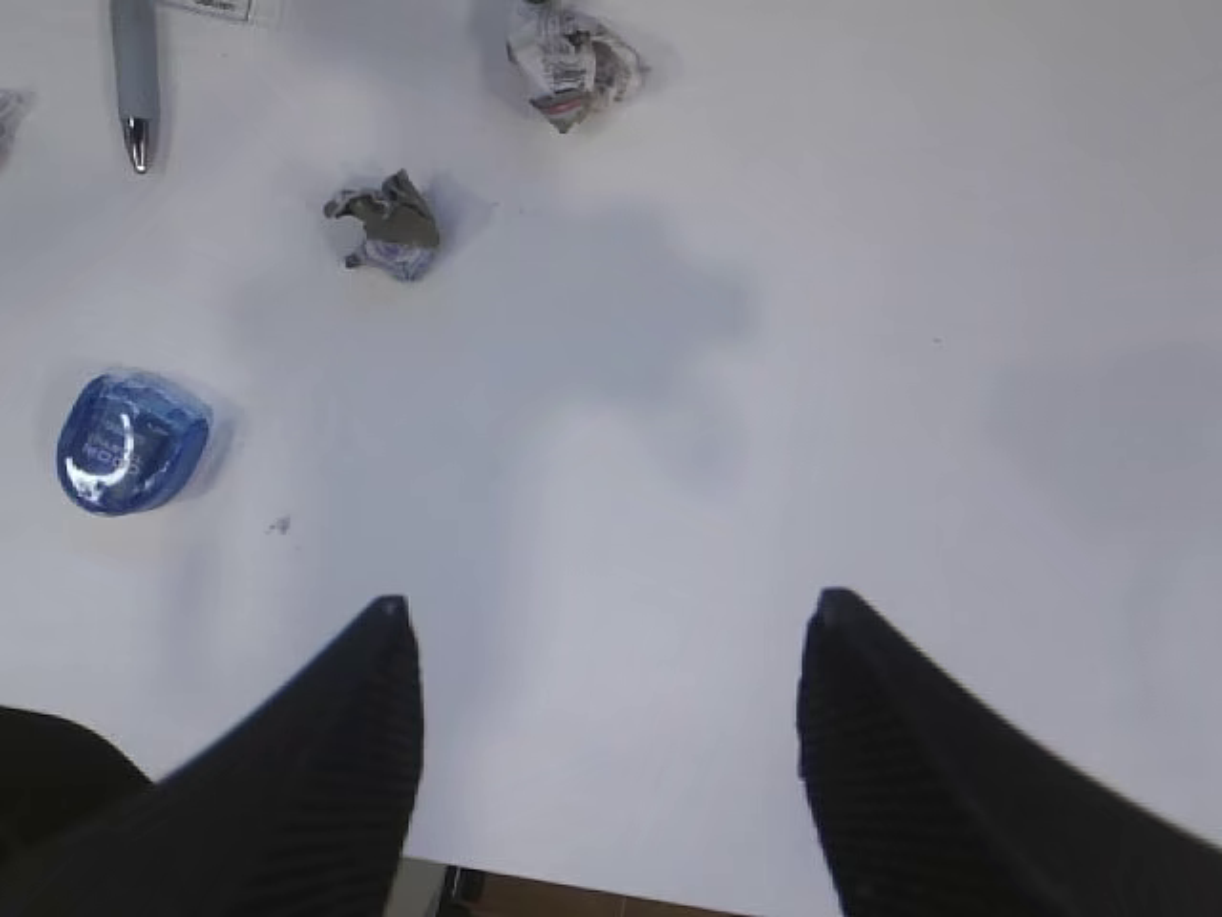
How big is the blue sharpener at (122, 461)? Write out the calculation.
Actual size: about 4.8 cm
Opposite edges: (96, 515), (164, 378)
Size in pixels = sqrt((164 - 96)^2 + (515 - 378)^2) = 153 px
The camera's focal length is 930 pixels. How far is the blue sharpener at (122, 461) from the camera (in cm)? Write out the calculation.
Distance from the camera = focal length * actual size / size in pixels = 930 * 4.8 / 153 = 29.2 cm
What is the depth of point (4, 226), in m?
0.304
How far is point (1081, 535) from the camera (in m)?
0.320
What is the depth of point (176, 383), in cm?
30.6
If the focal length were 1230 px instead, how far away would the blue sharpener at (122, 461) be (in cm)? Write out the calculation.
Distance from the camera = focal length * actual size / size in pixels = 1230 * 4.8 / 153 = 38.6 cm
